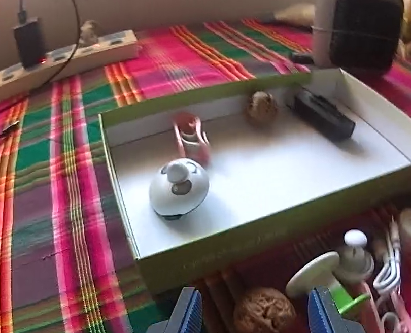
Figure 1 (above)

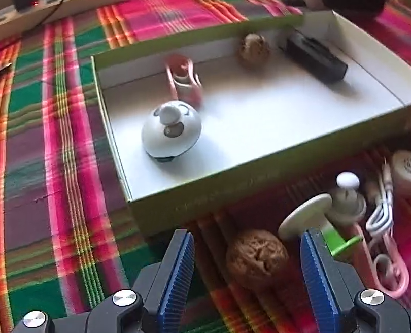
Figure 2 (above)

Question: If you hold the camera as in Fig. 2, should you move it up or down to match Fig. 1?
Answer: Up.

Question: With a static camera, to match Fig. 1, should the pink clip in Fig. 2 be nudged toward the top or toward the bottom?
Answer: Toward the bottom.

